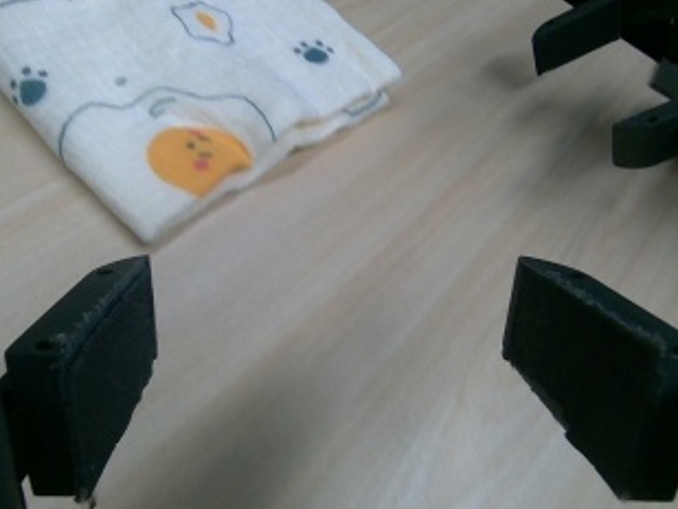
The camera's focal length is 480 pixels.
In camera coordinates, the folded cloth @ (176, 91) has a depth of 178 millimetres.
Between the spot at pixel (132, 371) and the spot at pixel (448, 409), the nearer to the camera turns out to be the spot at pixel (132, 371).
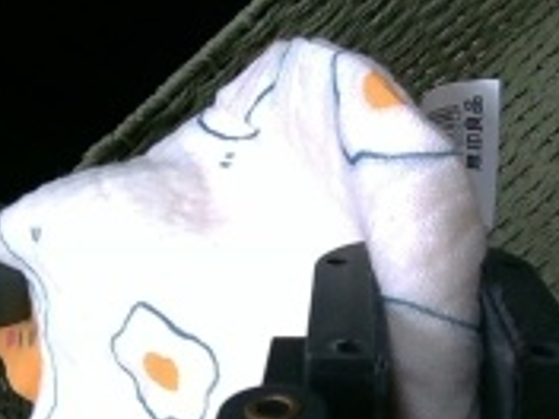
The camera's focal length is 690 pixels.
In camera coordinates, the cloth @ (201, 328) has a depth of 129 millimetres.
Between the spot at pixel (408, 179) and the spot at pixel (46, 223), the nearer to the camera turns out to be the spot at pixel (408, 179).
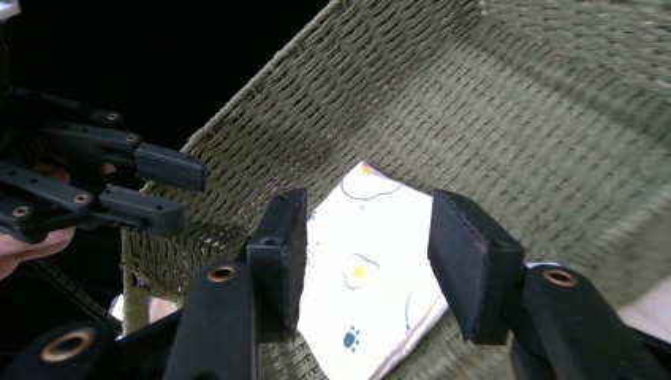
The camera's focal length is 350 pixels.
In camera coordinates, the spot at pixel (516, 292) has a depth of 70 millimetres.
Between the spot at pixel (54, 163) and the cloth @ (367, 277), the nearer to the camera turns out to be the spot at pixel (54, 163).
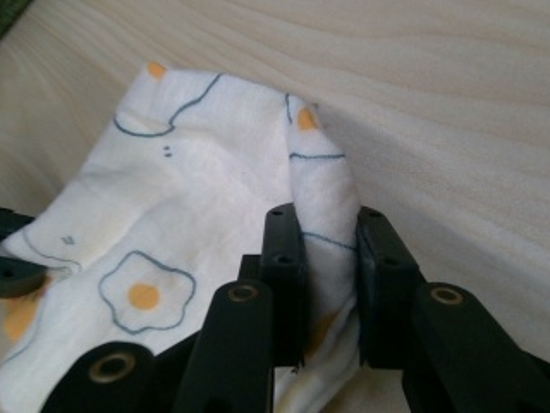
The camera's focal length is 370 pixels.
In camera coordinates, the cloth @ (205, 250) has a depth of 114 millimetres.
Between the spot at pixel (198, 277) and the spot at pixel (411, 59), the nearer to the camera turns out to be the spot at pixel (198, 277).
